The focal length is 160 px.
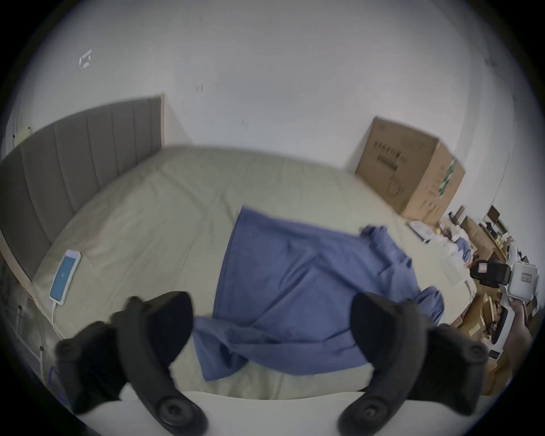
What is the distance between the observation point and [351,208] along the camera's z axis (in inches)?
25.23

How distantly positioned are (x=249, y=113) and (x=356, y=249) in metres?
0.987

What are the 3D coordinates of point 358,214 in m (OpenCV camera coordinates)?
(0.354, -0.016, 0.611)

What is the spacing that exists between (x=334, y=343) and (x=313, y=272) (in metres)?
0.160

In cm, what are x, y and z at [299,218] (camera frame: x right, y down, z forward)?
(8.4, 0.1, 49.9)

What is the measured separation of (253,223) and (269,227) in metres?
0.043

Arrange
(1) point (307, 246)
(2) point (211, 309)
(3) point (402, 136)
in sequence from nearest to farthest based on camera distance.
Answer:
(2) point (211, 309) < (1) point (307, 246) < (3) point (402, 136)

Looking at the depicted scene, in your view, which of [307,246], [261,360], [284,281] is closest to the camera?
[261,360]

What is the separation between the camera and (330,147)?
42.34 inches

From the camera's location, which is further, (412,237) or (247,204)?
(412,237)

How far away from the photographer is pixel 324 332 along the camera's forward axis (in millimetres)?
234

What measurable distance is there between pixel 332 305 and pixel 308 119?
1081 millimetres

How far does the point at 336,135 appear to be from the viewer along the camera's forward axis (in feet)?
3.350

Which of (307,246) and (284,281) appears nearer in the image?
(284,281)

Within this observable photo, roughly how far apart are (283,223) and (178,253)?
290 millimetres

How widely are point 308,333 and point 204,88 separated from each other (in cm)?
125.7

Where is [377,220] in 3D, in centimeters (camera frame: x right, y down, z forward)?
(46.1, 1.0, 61.4)

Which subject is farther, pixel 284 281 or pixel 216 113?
pixel 216 113

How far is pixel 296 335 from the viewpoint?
22.7cm

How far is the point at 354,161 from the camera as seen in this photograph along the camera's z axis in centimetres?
115.7

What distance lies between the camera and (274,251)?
1.229 ft

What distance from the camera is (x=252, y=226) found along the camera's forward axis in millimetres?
425

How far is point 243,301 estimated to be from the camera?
0.266 metres
